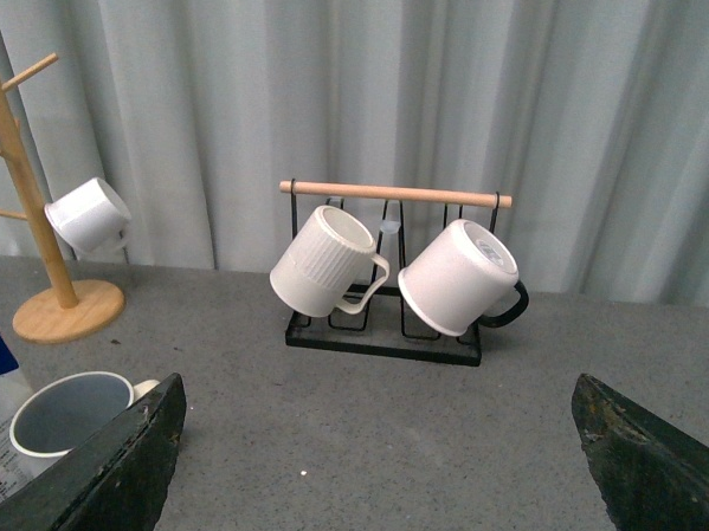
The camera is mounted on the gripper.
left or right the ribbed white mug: left
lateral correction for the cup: left
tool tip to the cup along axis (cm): 19.5
